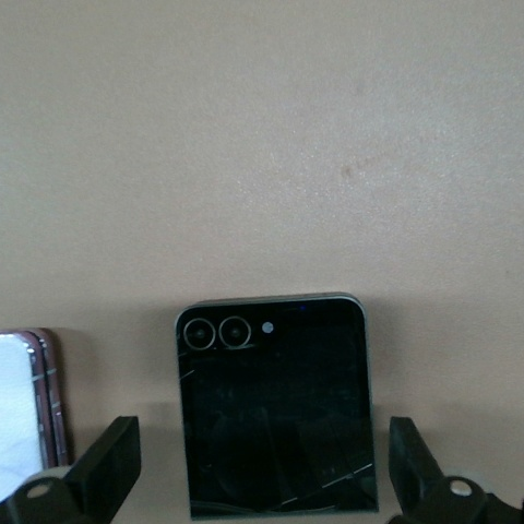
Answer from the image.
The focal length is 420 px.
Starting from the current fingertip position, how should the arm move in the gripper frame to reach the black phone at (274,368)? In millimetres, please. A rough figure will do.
right 4 mm, up 26 mm, back 7 mm
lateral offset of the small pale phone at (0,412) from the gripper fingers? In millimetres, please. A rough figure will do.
left 100 mm
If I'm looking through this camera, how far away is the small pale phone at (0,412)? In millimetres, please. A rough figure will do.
158 mm
